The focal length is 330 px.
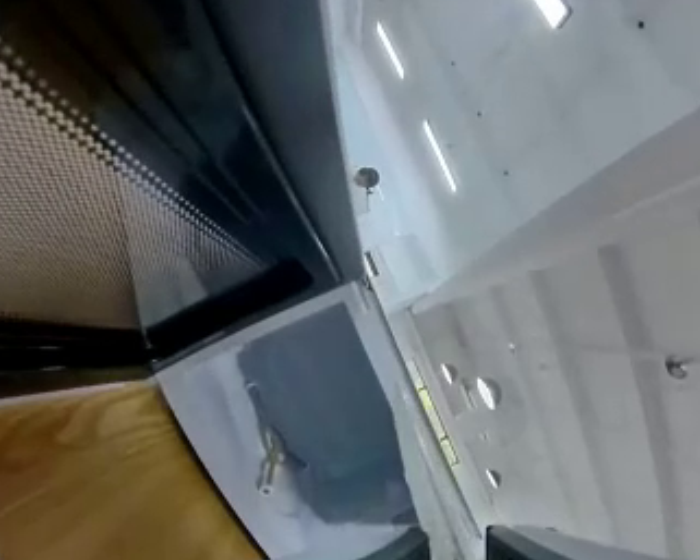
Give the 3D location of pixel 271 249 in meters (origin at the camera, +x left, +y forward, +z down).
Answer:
(0.047, 0.212, -0.019)

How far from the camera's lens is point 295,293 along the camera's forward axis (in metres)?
0.29

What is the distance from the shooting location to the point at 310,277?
0.899 ft

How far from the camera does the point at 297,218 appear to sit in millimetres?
181

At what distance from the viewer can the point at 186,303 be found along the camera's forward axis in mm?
251

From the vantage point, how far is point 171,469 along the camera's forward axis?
0.30m

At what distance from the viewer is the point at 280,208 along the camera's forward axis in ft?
0.55

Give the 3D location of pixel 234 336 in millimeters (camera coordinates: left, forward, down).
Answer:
(112, 325, 51)

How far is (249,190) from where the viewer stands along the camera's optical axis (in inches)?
5.76

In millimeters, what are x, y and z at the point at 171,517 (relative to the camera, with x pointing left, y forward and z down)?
(182, 254, 200)

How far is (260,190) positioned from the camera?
0.15 metres

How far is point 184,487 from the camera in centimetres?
29.8

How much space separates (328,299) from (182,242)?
0.521 feet
